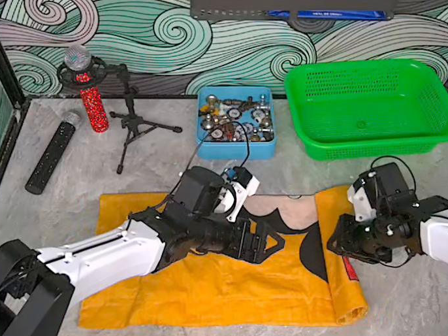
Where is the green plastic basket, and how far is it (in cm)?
(343, 110), 120.2 cm
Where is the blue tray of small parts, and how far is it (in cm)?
(234, 123), 117.4 cm
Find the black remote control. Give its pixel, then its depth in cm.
(62, 136), 110.8 cm
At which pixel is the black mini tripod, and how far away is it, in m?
(131, 121), 1.088 m
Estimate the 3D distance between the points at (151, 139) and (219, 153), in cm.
17.1
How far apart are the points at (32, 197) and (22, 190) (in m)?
0.031
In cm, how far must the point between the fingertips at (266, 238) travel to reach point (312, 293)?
15.1
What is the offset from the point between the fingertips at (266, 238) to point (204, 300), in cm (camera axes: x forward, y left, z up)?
3.2, 11.4, -12.3
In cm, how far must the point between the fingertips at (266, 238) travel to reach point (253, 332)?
17.2
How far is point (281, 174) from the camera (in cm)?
108.9
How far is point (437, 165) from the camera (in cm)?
110.5
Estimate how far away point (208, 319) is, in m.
0.866
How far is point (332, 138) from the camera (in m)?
1.040
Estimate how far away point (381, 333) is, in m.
0.857
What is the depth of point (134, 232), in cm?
61.9
